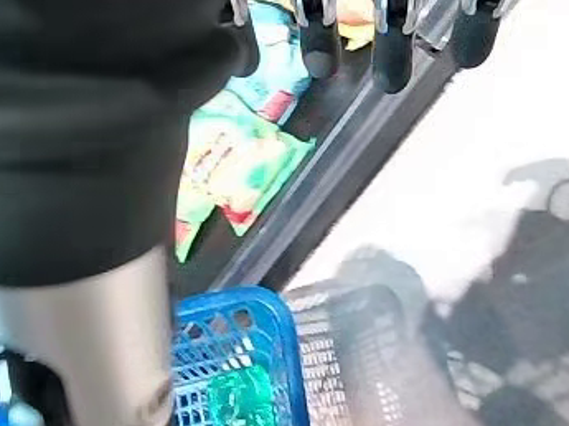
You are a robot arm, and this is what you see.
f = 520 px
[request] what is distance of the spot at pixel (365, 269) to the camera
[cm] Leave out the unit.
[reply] 71.2
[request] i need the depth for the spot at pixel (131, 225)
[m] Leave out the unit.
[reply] 0.070
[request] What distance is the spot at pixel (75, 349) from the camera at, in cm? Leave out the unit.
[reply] 7.4
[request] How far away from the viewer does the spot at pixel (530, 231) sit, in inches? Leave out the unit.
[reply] 23.2
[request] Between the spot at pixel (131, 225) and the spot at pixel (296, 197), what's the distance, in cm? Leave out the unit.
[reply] 59.4
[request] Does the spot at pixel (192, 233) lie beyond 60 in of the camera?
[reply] No
